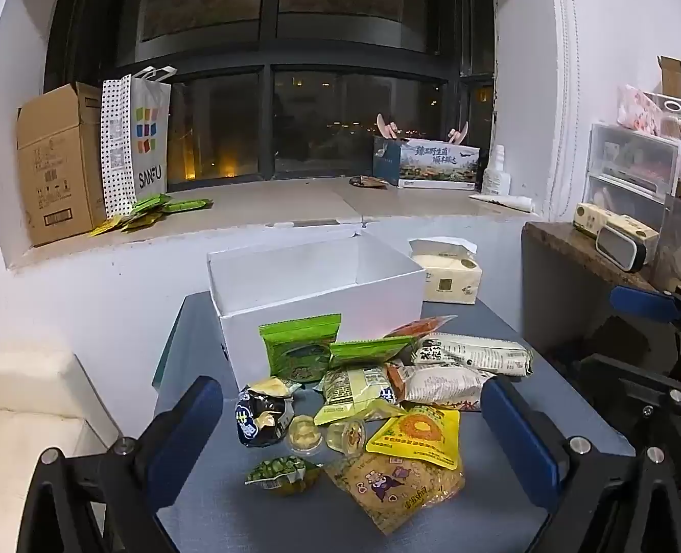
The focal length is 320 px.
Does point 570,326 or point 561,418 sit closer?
point 561,418

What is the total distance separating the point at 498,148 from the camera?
849 mm

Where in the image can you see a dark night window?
(278,36)

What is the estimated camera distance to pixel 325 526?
220 millimetres

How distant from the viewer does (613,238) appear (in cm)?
51.3

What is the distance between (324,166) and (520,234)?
0.71m

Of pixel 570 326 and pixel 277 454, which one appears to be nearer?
pixel 277 454

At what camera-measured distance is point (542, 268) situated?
0.83 meters

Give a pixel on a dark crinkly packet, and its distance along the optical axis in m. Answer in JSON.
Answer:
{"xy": [260, 416], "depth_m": 0.283}

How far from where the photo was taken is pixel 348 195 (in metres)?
0.82

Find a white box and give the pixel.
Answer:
(309, 286)

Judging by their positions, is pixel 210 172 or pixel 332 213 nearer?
pixel 332 213

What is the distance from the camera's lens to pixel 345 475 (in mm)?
252

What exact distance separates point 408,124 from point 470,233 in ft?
2.07

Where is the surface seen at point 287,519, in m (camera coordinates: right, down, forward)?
(-0.052, 0.224, 0.225)

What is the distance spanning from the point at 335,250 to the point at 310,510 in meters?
0.45

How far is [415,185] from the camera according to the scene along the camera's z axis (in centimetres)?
94.6

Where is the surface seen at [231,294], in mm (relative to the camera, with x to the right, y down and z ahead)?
(-195, 32, 538)

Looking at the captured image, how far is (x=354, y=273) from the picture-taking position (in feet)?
2.07

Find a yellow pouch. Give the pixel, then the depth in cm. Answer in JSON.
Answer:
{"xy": [419, 437], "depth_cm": 26.5}

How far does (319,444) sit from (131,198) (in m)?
0.78
